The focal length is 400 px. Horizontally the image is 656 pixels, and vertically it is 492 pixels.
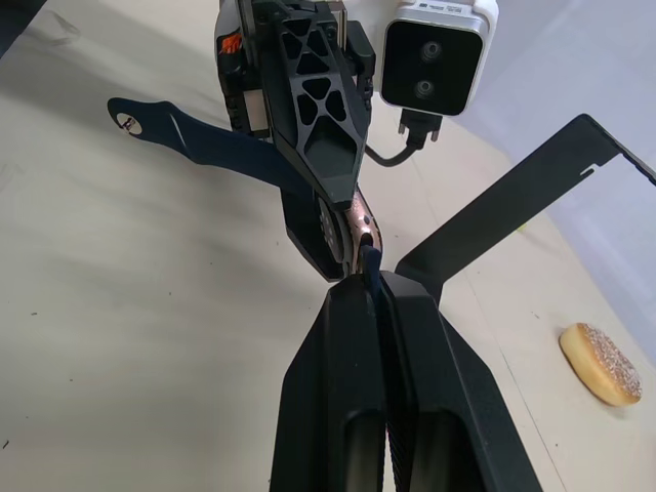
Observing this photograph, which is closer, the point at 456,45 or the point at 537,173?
the point at 456,45

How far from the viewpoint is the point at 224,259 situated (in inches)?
9.17

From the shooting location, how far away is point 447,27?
0.155m

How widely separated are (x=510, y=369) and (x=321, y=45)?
0.323 m

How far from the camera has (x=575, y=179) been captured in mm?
246

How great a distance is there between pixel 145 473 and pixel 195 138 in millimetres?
122

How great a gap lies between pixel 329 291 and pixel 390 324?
0.046 ft

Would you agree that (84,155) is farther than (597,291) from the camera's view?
No

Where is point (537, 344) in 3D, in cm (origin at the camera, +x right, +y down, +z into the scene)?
(21.5, 10.0, 40.8)

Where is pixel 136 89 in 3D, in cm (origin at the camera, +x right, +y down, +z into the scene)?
(-13.4, -11.0, 28.3)

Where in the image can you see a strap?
[371,268]

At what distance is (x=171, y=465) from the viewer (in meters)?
0.153

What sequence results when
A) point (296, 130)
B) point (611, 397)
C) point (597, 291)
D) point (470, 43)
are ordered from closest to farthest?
point (296, 130) → point (470, 43) → point (611, 397) → point (597, 291)

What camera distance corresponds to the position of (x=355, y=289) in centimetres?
8.0

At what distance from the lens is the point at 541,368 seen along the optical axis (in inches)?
14.99

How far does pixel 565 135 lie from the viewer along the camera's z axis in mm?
229

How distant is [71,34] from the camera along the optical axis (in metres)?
0.279

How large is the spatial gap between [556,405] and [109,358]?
1.187ft
